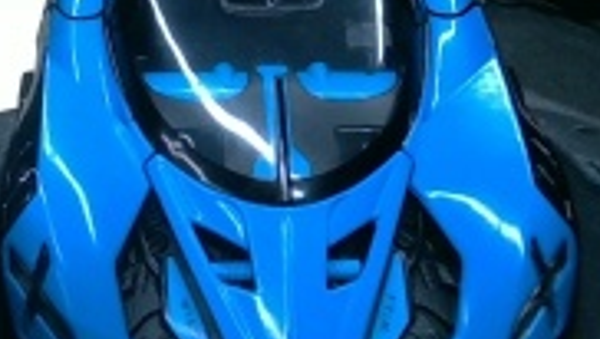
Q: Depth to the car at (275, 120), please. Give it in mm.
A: 77 millimeters
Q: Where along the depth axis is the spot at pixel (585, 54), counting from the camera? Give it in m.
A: 1.899 meters
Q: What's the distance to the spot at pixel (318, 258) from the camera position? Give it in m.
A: 0.073 meters
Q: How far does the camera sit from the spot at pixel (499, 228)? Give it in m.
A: 0.078 meters
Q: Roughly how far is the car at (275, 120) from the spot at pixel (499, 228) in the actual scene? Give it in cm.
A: 2.6 centimeters
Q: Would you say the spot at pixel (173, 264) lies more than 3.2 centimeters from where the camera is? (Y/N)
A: Y
